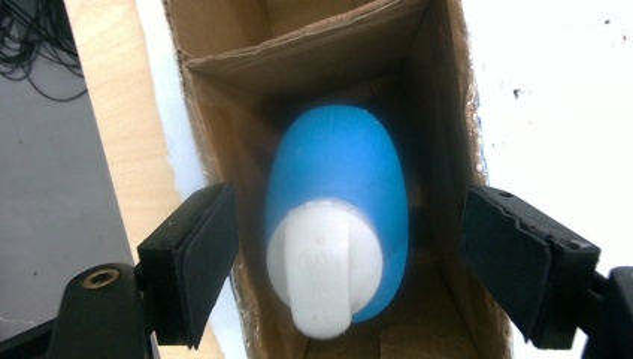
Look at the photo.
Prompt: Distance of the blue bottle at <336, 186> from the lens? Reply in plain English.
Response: Looking through the camera, the blue bottle at <336, 186> is about 10.5 cm away.

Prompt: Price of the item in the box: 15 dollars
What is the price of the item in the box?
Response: The item in the box costs 15 dollars.

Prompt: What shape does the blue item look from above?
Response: It looks like a rounded oval.

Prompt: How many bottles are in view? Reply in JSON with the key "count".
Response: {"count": 1}

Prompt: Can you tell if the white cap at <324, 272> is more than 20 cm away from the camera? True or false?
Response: false

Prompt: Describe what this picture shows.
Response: A blue bottle with a white pump top stands in a cardboard box, with a black gripper finger on either side of the view.

